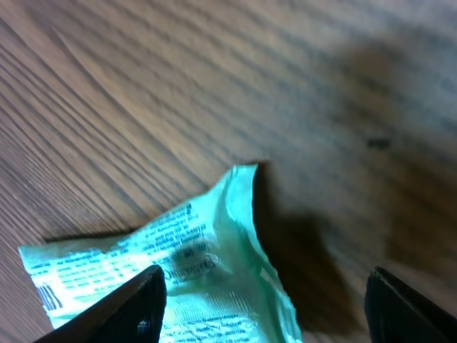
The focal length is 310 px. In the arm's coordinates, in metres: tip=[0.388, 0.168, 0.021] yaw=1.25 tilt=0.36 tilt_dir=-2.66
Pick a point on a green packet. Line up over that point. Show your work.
Green packet: at (229, 304)
Spot straight below the gripper: (280, 249)
Gap right in the picture ~ -0.016 m
Gap up in the picture ~ -0.020 m
Picture right, in the arm's axes = (cos(yaw), sin(yaw)) = (cos(1.25), sin(1.25)) = (0.315, 0.949)
Picture up, in the arm's axes = (-sin(yaw), cos(yaw)) = (-0.949, 0.315)
Move = gap right * picture right + gap up * picture up = -0.016 * (0.315, 0.949) + (-0.020) * (-0.949, 0.315) = (0.014, -0.021) m
Target = tip + move = (0.388, 0.168) + (0.014, -0.021) = (0.402, 0.147) m
Length of the move = sqrt(0.014**2 + (-0.021)**2) = 0.025 m
Lined up before moving (within 0.02 m)? 0.025 >= 0.02, so no
